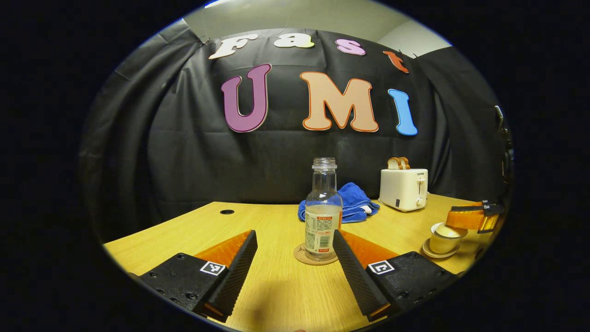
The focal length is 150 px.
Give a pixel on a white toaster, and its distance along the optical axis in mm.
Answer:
[405, 189], 373 mm

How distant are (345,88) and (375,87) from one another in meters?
0.18

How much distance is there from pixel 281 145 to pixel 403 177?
1.519 ft

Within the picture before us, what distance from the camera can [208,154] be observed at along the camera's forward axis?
0.58 metres

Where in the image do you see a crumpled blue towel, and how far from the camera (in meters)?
[357, 203], 0.421 meters

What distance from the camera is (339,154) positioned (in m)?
0.56

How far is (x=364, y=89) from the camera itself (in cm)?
52.8

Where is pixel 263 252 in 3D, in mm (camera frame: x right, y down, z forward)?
(-61, 188, 241)

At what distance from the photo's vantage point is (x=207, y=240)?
0.862ft

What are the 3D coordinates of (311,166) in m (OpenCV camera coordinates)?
(0.063, -0.008, 0.574)

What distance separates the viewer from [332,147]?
563mm

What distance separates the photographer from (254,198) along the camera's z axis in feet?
2.00

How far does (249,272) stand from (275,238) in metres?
0.14

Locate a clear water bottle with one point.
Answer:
(323, 208)

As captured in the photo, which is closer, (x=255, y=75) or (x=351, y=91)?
(x=255, y=75)

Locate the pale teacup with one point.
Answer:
(442, 242)

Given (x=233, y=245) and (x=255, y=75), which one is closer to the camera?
(x=233, y=245)

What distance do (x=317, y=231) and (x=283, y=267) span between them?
0.10 m

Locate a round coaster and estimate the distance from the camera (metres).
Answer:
(302,255), 0.226 metres

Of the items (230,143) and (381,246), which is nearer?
(381,246)

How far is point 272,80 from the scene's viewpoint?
53.7cm

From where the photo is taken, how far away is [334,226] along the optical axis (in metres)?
0.20
